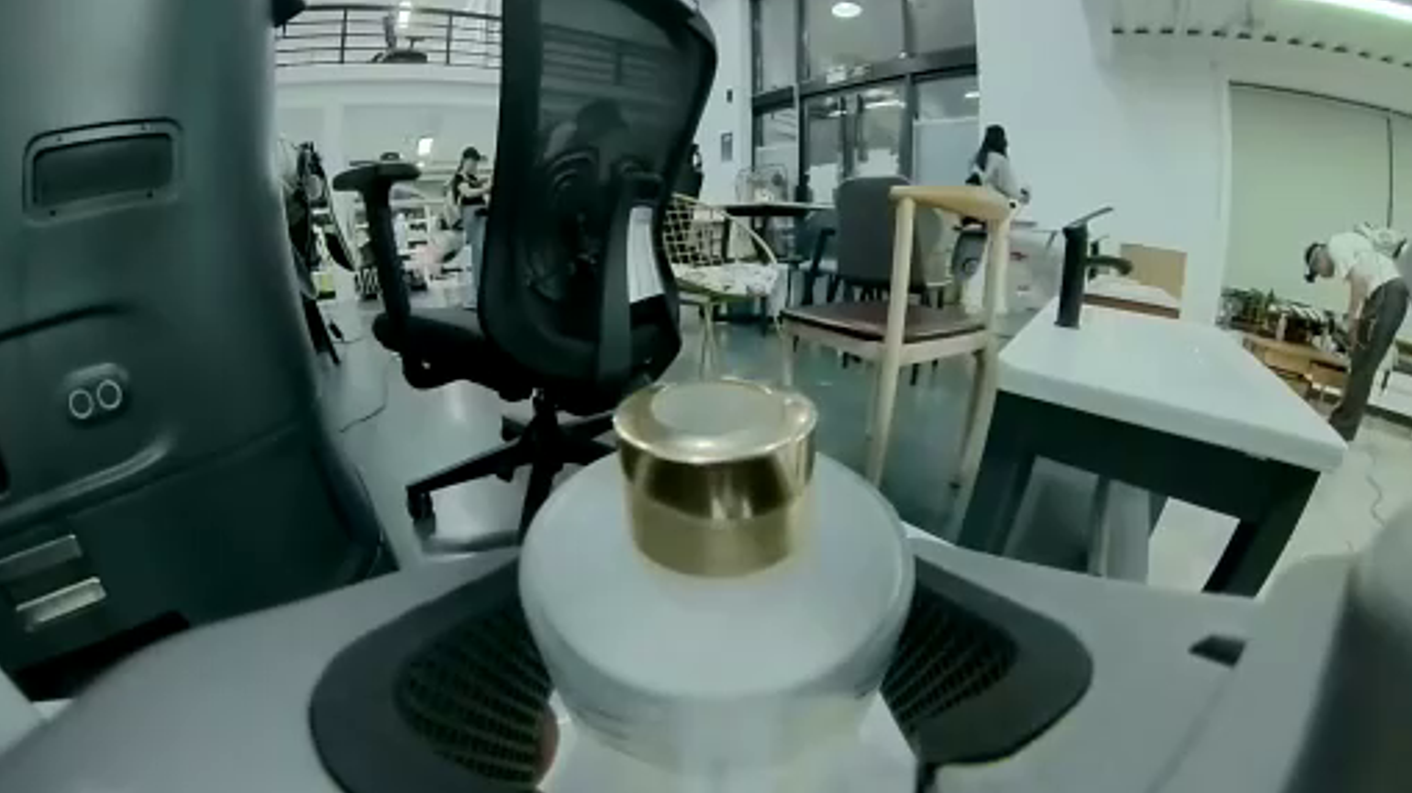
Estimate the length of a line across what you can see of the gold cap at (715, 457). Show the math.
True size ≈ 2.7 cm
Edges: (715, 381), (715, 575)
Size in pixels = 575 − 381 = 194 px
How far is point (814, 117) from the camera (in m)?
5.079
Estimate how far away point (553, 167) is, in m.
0.562
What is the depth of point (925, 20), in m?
3.719
